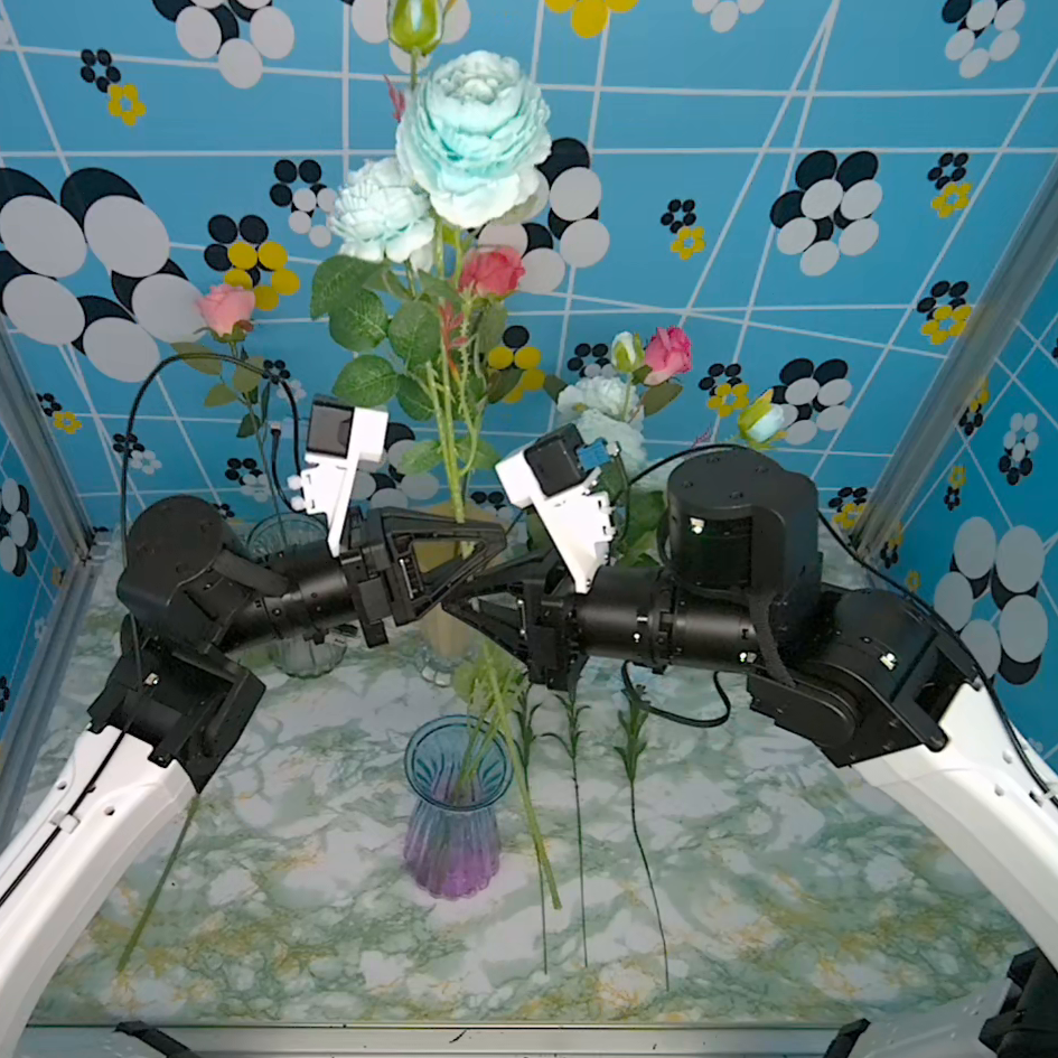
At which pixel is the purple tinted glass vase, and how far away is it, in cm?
(453, 848), 91.0 cm
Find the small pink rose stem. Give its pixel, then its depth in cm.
(668, 352), 78.8 cm
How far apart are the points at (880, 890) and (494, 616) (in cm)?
63.3
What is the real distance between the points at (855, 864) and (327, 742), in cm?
61.8
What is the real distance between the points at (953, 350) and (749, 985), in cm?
79.6
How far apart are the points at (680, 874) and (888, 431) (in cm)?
67.7
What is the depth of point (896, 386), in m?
1.065
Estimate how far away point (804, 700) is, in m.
0.408
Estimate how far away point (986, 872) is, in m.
0.420
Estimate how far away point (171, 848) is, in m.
0.927
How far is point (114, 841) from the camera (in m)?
0.454
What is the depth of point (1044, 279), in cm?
91.4
